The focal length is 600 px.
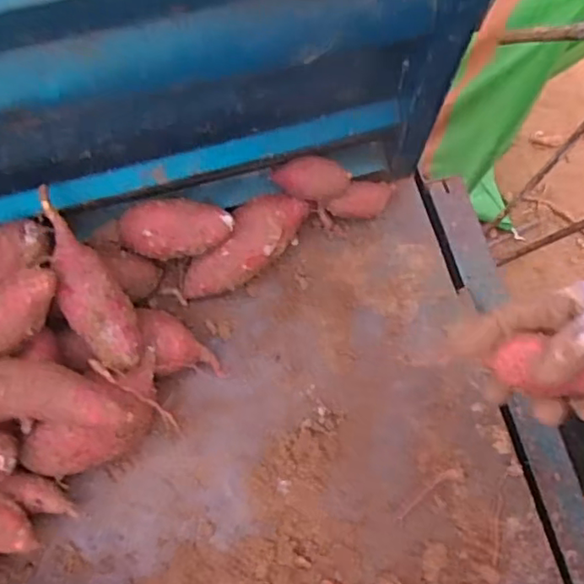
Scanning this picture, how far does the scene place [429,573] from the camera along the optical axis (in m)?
0.494

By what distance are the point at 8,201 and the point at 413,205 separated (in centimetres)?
35.7

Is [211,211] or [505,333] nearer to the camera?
[505,333]

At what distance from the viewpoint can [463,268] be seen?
58.3cm

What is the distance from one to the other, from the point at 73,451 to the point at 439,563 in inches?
12.10

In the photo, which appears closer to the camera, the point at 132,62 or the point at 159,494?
the point at 132,62

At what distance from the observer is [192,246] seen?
500 mm

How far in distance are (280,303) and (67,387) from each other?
0.203 m

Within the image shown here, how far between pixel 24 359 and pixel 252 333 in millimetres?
191

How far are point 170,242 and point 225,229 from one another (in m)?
0.047

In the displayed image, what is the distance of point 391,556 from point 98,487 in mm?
251

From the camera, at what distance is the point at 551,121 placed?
130.2 cm

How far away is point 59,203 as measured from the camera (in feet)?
1.548

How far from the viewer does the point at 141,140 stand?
438mm

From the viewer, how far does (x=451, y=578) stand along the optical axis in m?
0.492

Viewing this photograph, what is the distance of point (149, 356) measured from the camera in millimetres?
489

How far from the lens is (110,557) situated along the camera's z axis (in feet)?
1.641

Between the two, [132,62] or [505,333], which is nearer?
[132,62]

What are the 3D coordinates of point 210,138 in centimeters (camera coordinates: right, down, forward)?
(-6.3, -11.8, 46.6)

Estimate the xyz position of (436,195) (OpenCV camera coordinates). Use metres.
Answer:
(0.144, -0.096, 0.601)

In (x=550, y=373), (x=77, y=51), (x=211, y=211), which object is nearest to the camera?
(x=77, y=51)

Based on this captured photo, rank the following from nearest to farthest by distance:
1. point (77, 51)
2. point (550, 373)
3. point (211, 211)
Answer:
point (77, 51) < point (550, 373) < point (211, 211)

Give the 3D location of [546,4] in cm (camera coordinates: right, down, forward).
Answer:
(24.2, -27.3, 57.5)
